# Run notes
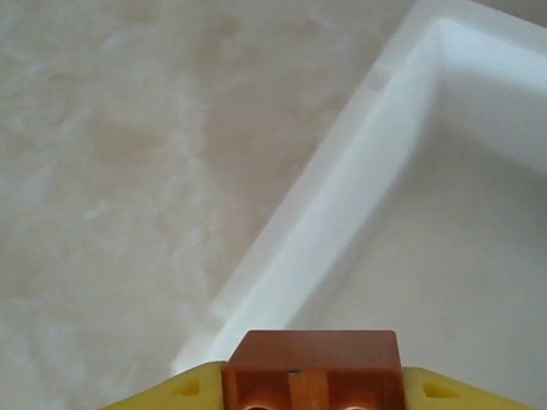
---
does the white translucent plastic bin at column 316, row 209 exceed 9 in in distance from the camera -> No
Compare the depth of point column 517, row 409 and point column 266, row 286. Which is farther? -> Point column 266, row 286
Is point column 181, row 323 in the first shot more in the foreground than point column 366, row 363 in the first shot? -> No
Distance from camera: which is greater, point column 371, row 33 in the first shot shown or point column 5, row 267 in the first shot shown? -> Point column 5, row 267 in the first shot shown
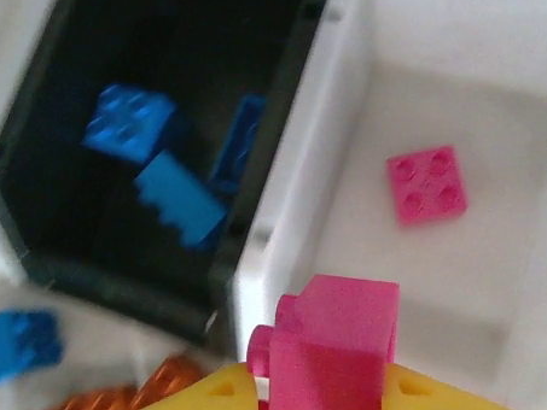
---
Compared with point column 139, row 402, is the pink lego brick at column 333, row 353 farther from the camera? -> No
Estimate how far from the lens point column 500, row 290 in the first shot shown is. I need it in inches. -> 7.3 in
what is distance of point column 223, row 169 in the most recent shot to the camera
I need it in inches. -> 9.4 in
